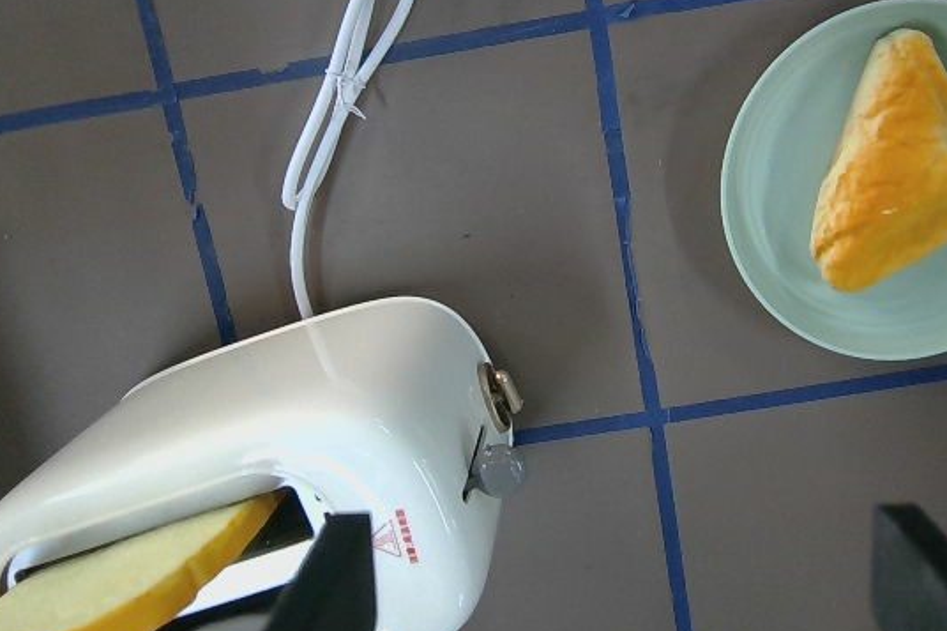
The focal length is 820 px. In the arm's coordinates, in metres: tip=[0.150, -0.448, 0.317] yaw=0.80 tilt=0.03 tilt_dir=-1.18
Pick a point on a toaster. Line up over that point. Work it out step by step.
Toaster: pixel (255, 444)
Going straight down, the gripper lands at: (584, 253)
Offset right in the picture ≈ -0.138 m
Offset up in the picture ≈ -0.050 m
Picture right, in the arm's axes = (cos(yaw), sin(yaw)) = (cos(0.80), sin(0.80)) = (0.697, 0.717)
Picture up, in the arm's axes = (-sin(yaw), cos(yaw)) = (-0.717, 0.697)
Move = offset right * picture right + offset up * picture up = -0.138 * (0.697, 0.717) + (-0.050) * (-0.717, 0.697) = (-0.060, -0.134) m
Goal = tip + move = (0.150, -0.448) + (-0.060, -0.134) = (0.090, -0.582) m
Distance to move = sqrt((-0.060)^2 + (-0.134)^2) = 0.147 m
Lined up to begin with (within 0.02 m)? 0.147 >= 0.02, so no
